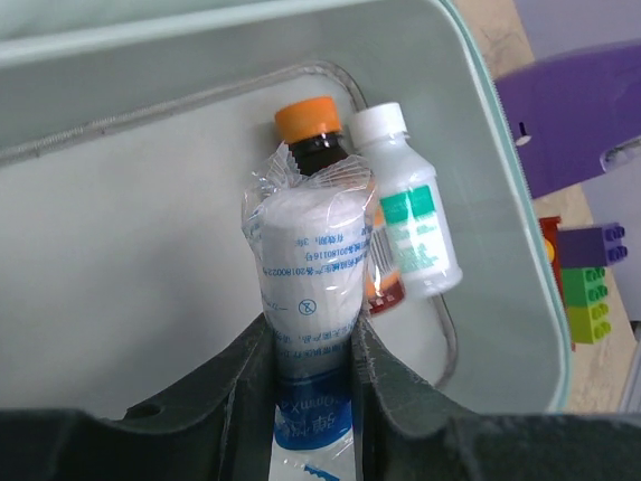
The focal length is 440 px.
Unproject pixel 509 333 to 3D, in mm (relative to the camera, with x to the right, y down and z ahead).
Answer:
(111, 55, 251)

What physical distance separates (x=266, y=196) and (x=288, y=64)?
0.120m

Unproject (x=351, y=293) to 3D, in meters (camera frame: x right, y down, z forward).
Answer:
(0.009, 0.015, 0.119)

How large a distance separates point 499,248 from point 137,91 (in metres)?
0.188

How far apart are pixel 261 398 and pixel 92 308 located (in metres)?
0.092

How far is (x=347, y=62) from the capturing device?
23.5 cm

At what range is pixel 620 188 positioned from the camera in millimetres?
463

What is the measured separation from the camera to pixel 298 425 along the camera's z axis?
0.125 metres

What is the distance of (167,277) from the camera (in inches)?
7.07

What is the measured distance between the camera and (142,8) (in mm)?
109

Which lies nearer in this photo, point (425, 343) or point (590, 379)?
point (425, 343)

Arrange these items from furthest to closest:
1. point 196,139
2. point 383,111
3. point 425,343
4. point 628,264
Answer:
point 628,264
point 425,343
point 383,111
point 196,139

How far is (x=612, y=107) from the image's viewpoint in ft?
1.006

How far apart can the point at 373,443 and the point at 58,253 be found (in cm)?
14.0

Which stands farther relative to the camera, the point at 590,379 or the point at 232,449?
the point at 590,379

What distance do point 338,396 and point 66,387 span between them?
3.89 inches

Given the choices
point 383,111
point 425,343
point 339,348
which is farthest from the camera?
point 425,343

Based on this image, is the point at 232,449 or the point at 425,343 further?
the point at 425,343

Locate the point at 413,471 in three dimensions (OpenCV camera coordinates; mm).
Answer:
(10, 25, 47)

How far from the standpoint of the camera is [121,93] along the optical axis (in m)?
0.145

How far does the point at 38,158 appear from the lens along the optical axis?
15.6 cm

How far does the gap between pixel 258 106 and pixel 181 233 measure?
7.4 cm

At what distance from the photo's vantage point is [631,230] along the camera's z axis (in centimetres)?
48.1
